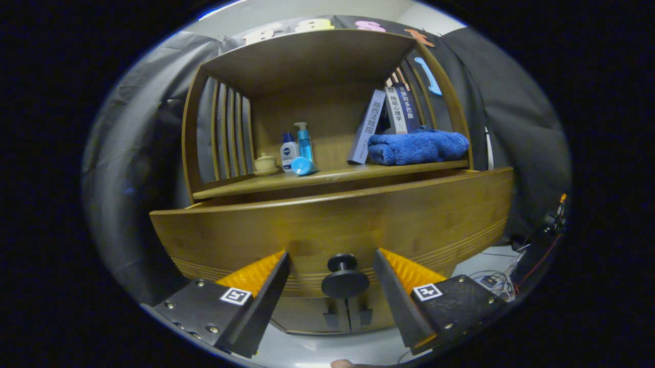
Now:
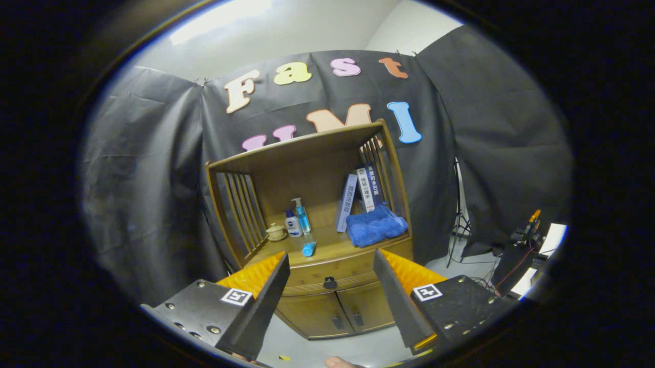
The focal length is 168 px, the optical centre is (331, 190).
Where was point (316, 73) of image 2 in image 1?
[342, 27]
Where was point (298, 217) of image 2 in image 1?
[299, 144]
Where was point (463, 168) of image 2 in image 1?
[493, 140]
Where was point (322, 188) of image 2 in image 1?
[336, 118]
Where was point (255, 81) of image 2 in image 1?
[275, 30]
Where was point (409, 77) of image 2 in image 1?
[435, 47]
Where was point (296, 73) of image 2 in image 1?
[319, 25]
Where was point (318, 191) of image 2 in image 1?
[330, 121]
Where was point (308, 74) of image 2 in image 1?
[333, 27]
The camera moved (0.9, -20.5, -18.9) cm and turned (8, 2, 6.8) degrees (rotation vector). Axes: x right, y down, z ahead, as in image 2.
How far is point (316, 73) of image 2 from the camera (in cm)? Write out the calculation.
In image 1: (342, 27)
Lens distortion: too large to triangulate
Depth by eye ≈ 85.4 cm
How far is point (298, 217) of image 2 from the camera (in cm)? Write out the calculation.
In image 1: (299, 144)
Lens distortion: too large to triangulate
Depth by eye ≈ 68.5 cm
